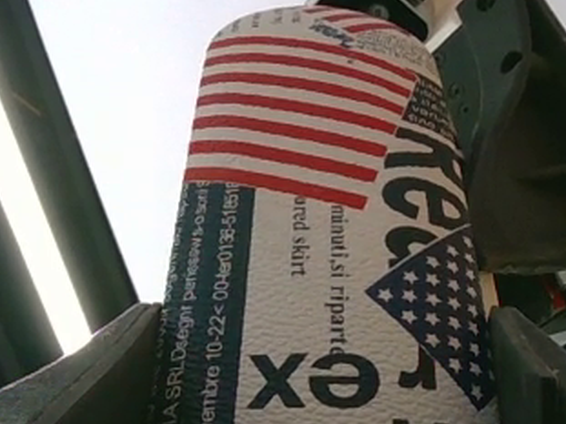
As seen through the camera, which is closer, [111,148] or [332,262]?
[332,262]

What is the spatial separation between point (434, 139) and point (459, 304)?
0.122ft

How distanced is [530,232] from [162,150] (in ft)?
2.56

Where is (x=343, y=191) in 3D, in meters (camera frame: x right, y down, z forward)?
(0.011, -0.004, 0.142)

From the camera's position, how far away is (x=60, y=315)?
251.6 centimetres

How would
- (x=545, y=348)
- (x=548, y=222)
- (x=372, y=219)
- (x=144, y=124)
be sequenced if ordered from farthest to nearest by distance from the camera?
(x=144, y=124) → (x=548, y=222) → (x=372, y=219) → (x=545, y=348)

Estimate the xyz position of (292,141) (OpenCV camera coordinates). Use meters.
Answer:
(0.002, -0.013, 0.148)

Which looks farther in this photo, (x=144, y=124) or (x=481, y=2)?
(x=144, y=124)

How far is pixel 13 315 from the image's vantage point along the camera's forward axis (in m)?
2.41

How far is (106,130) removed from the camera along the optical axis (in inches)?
37.56

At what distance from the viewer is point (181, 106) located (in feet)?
2.89

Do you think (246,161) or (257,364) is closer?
(257,364)

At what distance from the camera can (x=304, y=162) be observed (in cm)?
14.5

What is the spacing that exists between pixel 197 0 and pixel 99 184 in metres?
0.31

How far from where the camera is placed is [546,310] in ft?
0.80

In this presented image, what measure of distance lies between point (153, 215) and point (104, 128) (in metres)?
0.12

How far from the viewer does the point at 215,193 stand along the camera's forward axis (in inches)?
5.70

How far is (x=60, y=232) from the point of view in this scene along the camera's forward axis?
258.6 cm

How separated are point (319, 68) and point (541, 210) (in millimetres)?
69

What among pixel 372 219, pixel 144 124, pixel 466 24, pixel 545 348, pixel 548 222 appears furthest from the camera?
pixel 144 124

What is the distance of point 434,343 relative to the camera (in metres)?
0.13

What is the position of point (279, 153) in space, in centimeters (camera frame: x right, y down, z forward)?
(0.0, -1.1, 14.7)

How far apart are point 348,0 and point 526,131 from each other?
0.361 ft
